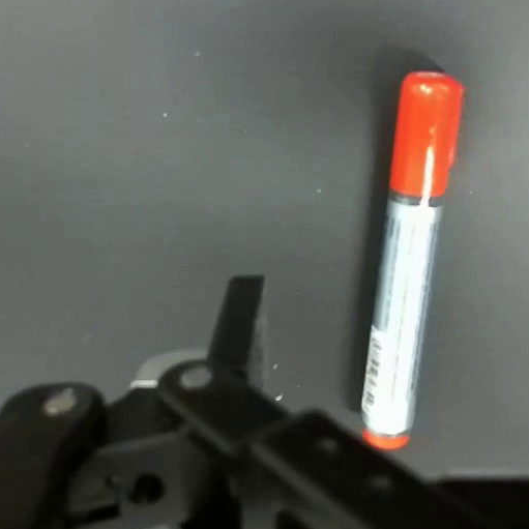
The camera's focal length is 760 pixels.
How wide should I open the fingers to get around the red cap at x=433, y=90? 1.9 cm.
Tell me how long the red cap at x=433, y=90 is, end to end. 3.9 cm.
